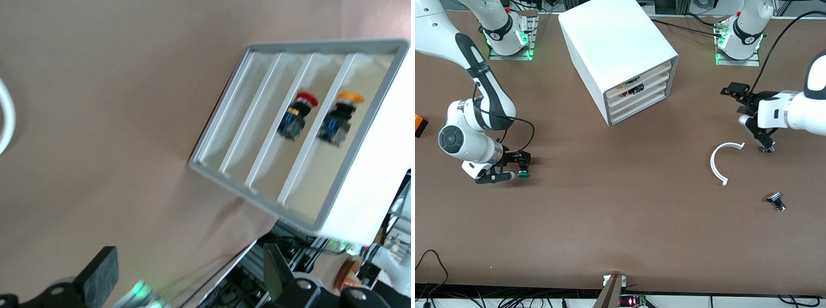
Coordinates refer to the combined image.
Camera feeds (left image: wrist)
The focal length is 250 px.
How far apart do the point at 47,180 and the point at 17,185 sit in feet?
0.117

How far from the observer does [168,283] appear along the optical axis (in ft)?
2.008

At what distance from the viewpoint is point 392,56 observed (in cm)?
33.5

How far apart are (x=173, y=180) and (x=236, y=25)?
0.330 metres

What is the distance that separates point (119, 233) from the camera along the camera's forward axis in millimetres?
472

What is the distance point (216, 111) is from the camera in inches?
19.86

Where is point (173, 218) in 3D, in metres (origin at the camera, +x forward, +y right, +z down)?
(0.552, -0.075, 0.138)

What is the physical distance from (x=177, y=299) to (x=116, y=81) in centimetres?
57.0

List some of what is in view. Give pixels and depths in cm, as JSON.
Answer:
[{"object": "drawer", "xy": [263, 121], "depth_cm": 45.6}]

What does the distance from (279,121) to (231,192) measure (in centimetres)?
29.8

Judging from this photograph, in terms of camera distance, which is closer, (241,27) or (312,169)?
(312,169)

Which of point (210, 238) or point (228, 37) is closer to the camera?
point (228, 37)

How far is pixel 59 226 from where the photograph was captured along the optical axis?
396mm

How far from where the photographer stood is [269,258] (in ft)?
0.435

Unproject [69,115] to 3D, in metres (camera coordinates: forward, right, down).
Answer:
(0.353, -0.197, -0.059)

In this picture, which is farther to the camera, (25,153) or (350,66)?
(350,66)

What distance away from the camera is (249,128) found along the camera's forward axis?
462 mm

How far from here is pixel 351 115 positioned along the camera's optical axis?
14.30 inches
